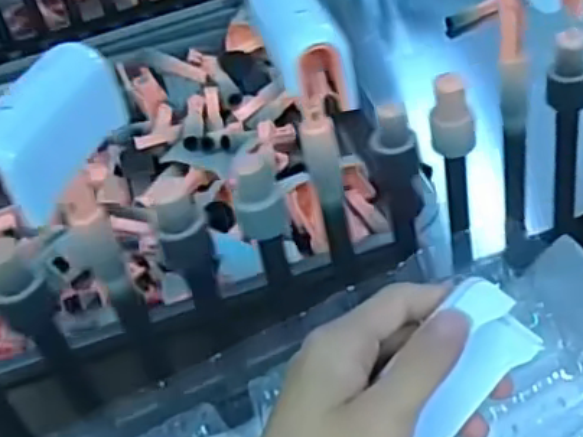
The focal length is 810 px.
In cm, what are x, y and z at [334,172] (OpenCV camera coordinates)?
(2.2, -2.4, 41.4)

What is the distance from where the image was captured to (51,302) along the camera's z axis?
41.3 cm

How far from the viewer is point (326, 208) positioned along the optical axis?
1.383 ft

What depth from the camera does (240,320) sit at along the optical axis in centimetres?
46.2

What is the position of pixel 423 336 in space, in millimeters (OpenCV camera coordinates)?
(52, 46, 316)

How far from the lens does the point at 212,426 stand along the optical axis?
0.393 meters

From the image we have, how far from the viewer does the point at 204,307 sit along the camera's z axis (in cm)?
44.6

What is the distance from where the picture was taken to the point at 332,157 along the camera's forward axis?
16.15 inches

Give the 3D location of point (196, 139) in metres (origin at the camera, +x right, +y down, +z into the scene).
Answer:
(-0.078, -0.068, 0.701)

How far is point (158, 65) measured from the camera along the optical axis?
2.719 feet

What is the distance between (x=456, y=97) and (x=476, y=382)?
0.162 meters

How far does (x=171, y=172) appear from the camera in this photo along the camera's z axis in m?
0.709

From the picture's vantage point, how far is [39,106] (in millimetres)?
340

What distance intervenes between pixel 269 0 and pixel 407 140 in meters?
0.109
